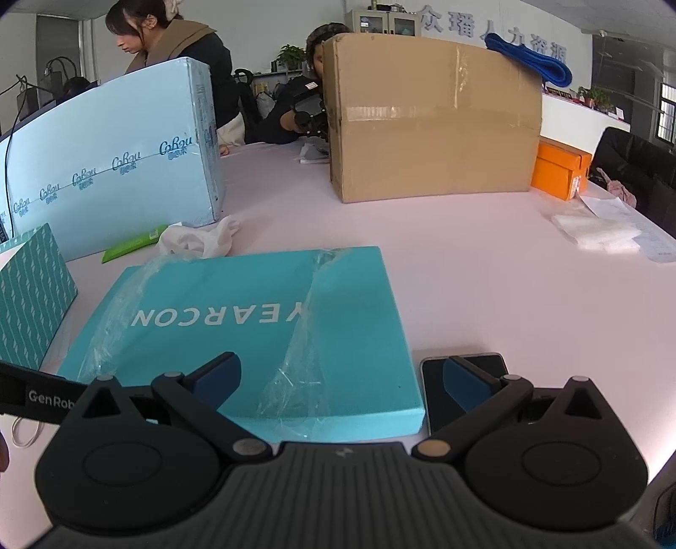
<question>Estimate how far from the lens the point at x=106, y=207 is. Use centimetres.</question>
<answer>39.1 centimetres or so.</answer>
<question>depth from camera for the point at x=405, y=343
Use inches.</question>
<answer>8.6 inches from the camera.</answer>
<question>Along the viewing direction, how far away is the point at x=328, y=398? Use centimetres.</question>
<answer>18.3 centimetres, roughly.</answer>
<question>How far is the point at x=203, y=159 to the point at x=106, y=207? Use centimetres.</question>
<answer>Around 18.4 centimetres.</answer>
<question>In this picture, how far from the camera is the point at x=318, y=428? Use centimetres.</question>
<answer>About 17.5 centimetres from the camera.</answer>
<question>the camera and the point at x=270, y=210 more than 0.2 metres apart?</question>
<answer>Yes</answer>
